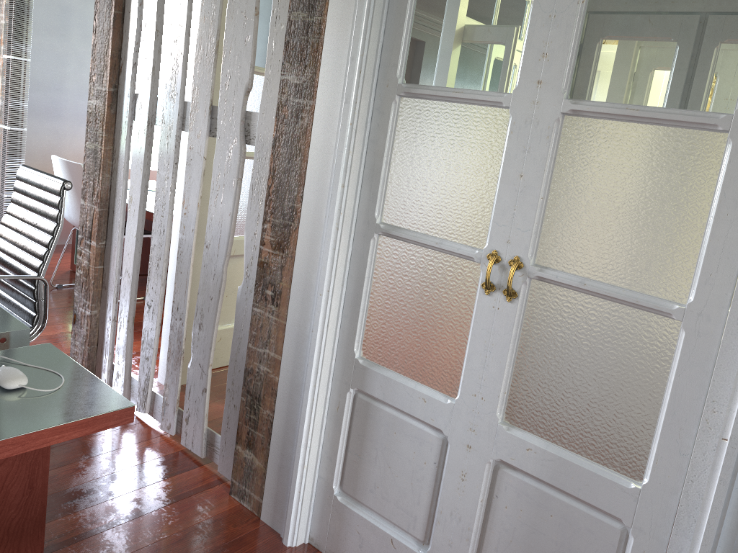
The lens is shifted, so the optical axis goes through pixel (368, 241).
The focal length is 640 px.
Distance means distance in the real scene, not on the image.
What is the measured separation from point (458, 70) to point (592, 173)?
475 millimetres

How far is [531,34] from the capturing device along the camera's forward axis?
5.17 feet

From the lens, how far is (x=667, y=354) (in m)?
1.42

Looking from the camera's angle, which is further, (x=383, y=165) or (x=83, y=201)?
(x=83, y=201)

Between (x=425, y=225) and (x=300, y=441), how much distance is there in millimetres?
826

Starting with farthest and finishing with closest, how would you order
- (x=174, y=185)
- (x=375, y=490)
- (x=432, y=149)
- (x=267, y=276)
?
(x=174, y=185) > (x=267, y=276) > (x=375, y=490) > (x=432, y=149)

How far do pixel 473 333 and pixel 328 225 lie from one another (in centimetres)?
55

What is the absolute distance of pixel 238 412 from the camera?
2375 millimetres

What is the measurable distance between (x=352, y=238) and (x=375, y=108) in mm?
402

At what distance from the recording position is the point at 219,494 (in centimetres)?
236

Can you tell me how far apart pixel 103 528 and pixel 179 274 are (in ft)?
3.12

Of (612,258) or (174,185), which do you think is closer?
(612,258)

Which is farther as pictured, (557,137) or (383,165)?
(383,165)

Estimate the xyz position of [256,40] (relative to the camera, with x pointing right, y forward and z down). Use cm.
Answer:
(-40, 225, -71)

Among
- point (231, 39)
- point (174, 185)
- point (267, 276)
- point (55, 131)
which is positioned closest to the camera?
point (267, 276)

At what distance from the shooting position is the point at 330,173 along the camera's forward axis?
6.45ft

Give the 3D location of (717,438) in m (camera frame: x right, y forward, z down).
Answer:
(0.73, 1.34, 0.42)

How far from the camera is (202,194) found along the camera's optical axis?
9.98ft

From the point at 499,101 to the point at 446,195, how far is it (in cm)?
29

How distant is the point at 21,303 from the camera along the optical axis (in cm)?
256

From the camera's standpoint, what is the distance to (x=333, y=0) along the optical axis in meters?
1.93

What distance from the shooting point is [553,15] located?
5.04ft

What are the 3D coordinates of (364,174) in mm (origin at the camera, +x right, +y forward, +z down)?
(-14, 1939, -201)
